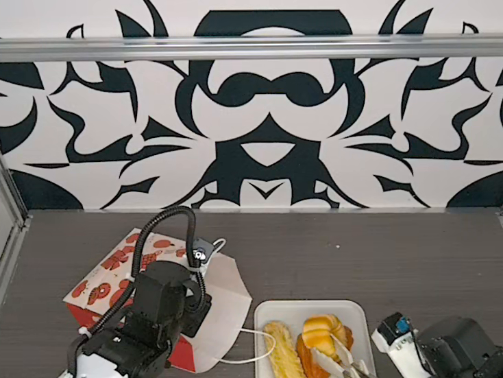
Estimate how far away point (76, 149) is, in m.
1.15
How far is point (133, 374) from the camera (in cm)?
58.8
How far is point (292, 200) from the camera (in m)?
1.26
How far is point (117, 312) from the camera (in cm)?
64.9
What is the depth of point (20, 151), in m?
1.14
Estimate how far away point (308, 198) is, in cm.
125.4
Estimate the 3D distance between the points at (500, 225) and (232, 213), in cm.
63.6
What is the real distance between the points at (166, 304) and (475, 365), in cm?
35.2
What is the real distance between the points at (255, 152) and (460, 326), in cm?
71.6
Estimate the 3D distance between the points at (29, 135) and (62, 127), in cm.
8.0
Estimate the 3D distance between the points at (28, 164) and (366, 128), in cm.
75.4
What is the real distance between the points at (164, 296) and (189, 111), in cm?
57.6
